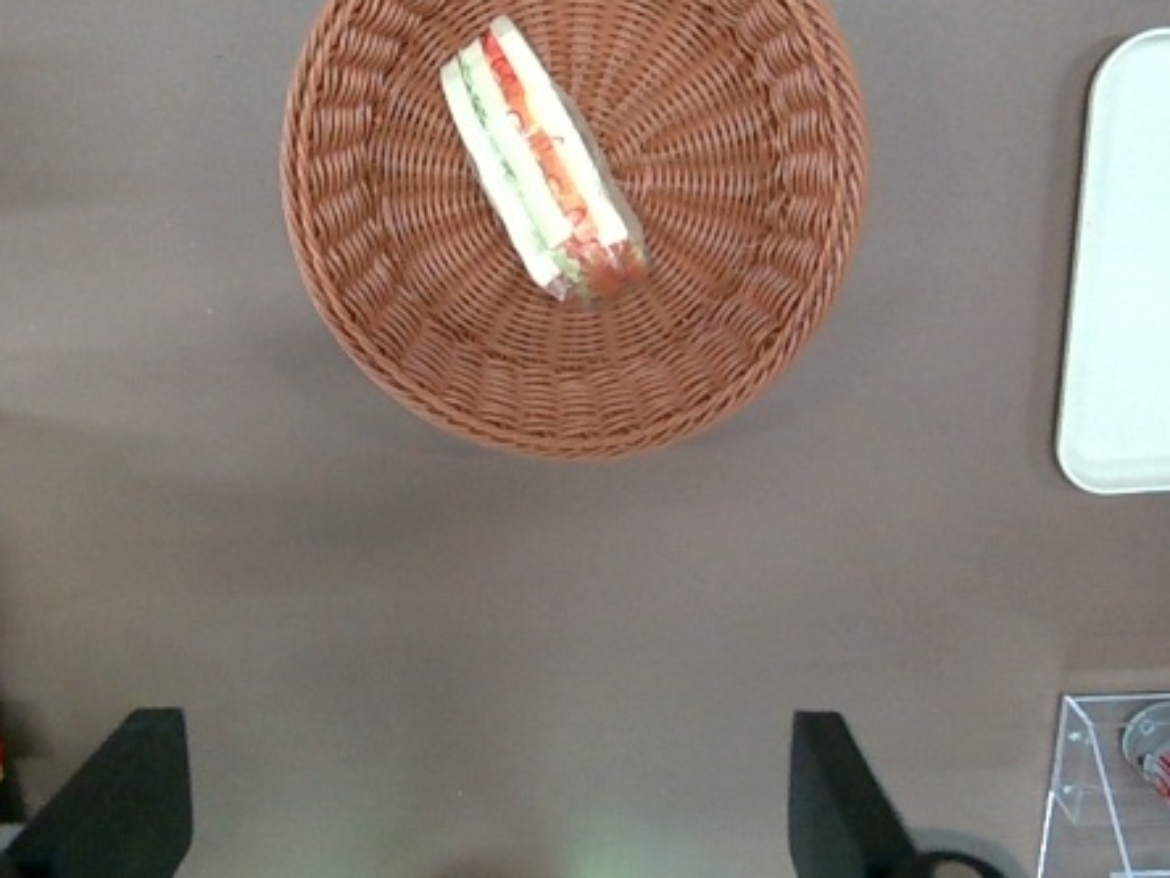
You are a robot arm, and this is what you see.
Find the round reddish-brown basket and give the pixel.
(386, 349)
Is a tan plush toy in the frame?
Nope
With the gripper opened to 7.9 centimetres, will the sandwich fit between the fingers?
Yep
